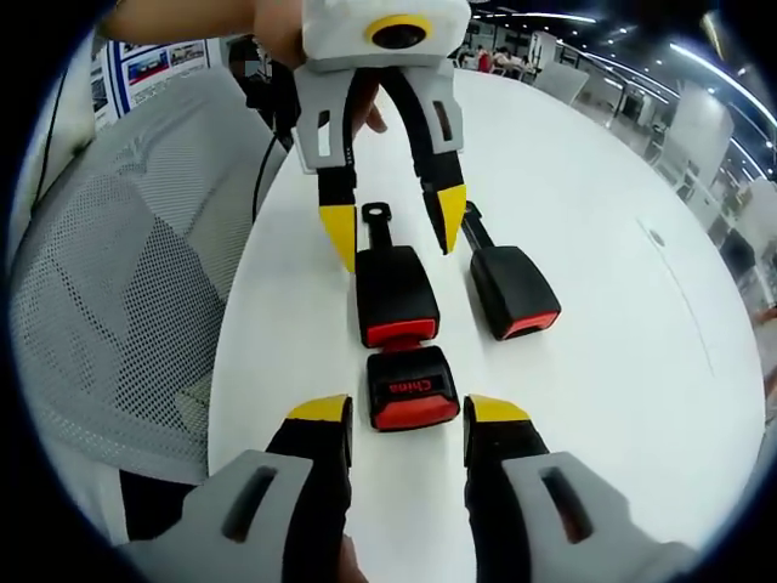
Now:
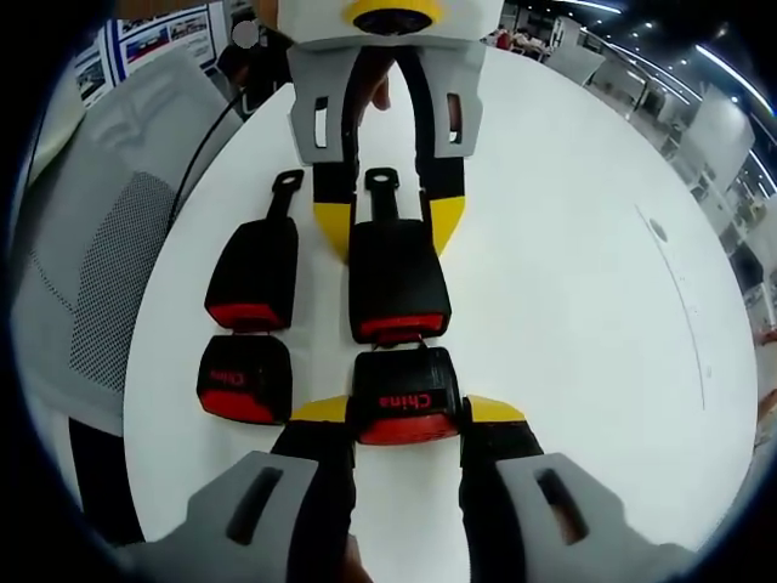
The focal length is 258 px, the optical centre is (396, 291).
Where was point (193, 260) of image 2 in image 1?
[290, 283]
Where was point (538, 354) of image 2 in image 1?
[594, 340]
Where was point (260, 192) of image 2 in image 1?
hidden
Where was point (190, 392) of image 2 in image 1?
hidden
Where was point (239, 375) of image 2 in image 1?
[420, 380]
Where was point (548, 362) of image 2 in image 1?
[601, 346]
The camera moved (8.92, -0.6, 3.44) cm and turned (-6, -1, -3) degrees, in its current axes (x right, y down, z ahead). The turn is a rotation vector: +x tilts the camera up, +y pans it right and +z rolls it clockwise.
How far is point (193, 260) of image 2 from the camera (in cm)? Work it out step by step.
Same point in image 1: (290, 283)
Lens distortion: too large to triangulate
Depth by eye ≈ 17.1 cm
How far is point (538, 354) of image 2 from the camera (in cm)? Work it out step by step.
Same point in image 1: (594, 340)
Lens distortion: too large to triangulate
Depth by eye ≈ 14.9 cm
